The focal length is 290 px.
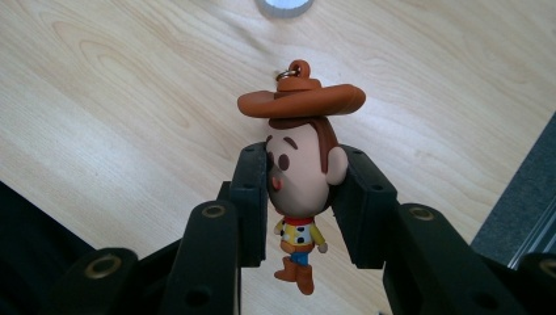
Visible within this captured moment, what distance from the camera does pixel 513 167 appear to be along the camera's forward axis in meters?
0.271

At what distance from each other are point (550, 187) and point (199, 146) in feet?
4.255

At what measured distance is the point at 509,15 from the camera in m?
0.280

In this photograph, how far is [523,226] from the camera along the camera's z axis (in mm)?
1005

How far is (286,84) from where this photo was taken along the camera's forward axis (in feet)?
0.307

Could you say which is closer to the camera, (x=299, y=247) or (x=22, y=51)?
(x=299, y=247)

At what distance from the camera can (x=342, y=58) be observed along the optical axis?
269 millimetres

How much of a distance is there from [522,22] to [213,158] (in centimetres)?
32.9

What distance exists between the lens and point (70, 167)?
0.824 ft

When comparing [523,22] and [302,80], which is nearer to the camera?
[302,80]

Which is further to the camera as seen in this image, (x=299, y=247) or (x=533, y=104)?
(x=533, y=104)

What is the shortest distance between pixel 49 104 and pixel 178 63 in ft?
0.397

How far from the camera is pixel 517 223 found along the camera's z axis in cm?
100.4

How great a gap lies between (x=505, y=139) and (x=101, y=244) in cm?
38.6

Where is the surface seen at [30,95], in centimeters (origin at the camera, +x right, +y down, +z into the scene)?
(-22.1, -5.6, 25.4)

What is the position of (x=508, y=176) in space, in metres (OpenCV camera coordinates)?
(0.220, 0.018, 0.270)

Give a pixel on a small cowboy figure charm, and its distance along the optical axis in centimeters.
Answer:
[302, 163], 9.2 centimeters

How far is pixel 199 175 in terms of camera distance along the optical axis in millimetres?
256
